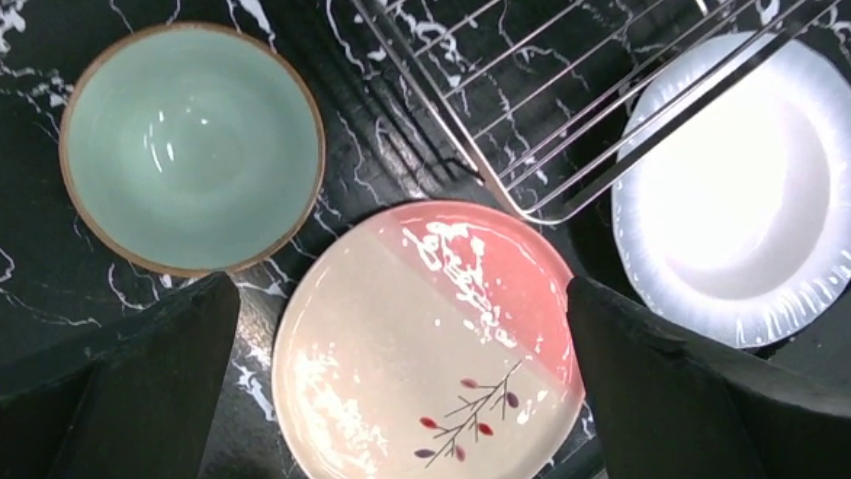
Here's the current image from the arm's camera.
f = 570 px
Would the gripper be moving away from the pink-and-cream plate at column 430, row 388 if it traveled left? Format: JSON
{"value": true}
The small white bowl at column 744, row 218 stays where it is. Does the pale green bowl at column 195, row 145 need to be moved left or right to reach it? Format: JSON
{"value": "right"}
